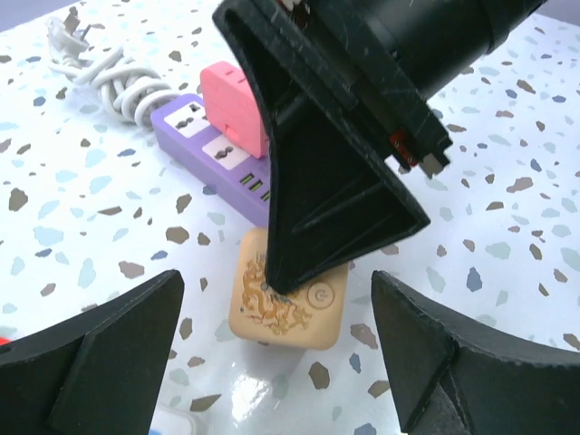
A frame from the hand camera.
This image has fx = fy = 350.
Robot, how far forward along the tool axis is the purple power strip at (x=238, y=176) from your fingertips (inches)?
I'd say 4.8 inches.
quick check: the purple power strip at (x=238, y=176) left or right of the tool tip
My answer: left.
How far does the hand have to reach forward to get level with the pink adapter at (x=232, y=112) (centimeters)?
14.7 centimeters along the approach axis.
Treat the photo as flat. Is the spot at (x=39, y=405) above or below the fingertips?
In the photo, the spot at (x=39, y=405) is below the fingertips.
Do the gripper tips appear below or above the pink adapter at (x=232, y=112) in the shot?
The gripper tips appear below the pink adapter at (x=232, y=112) in the shot.
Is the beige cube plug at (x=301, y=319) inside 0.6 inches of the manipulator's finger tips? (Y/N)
N
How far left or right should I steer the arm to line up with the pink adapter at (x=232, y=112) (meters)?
0.036 meters left or so.
